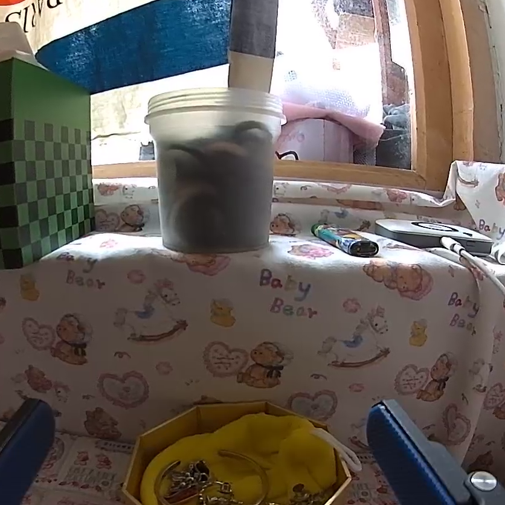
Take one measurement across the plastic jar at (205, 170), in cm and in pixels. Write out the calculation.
True size ≈ 7.6 cm
Edges: (157, 173), (273, 168)
Size in the image = √((273 - 157)² + (173 - 168)²) = 116 px
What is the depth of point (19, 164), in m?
0.188
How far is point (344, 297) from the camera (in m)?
0.209
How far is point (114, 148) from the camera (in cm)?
35.4
